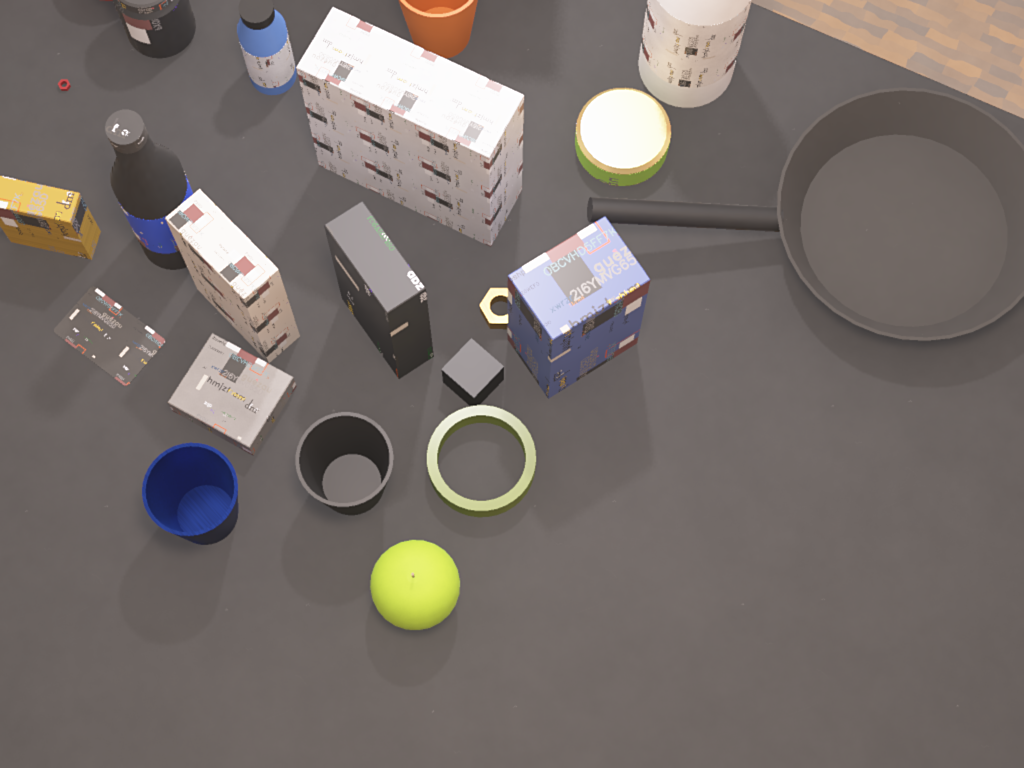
1. The box located at [413, 126] is how far from the camera? [feet]
~4.9 ft.
2. Need the closer of the pan located at [888, 213] and the surface at [930, 63] to the camera.
The pan located at [888, 213].
3. The cup located at [345, 462] — depth? [feet]
~5.2 ft.
